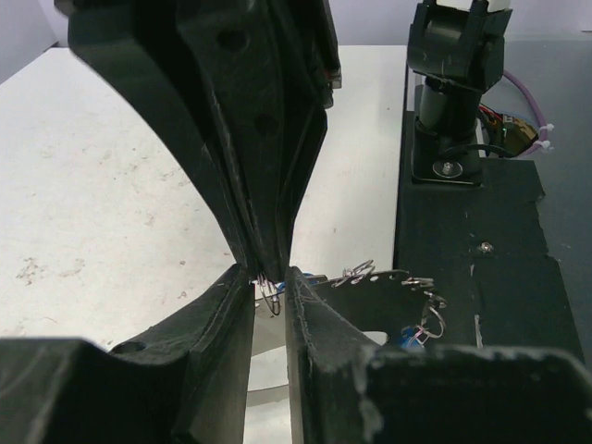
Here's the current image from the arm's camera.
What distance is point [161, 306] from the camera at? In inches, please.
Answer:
approximately 13.7 inches
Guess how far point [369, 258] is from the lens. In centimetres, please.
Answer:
approximately 36.8 centimetres
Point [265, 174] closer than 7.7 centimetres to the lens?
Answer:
no
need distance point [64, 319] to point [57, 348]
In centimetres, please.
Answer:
approximately 37.3 centimetres
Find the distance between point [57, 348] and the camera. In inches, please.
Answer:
approximately 1.3 inches
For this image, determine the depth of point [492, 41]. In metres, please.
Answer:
approximately 0.369 metres
